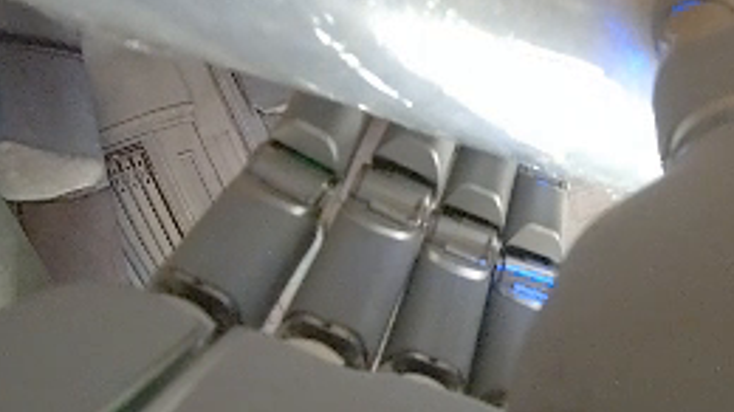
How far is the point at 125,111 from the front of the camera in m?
0.701

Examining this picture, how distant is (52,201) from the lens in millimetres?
725

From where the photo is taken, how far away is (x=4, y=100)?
2.280ft

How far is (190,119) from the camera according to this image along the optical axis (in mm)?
694
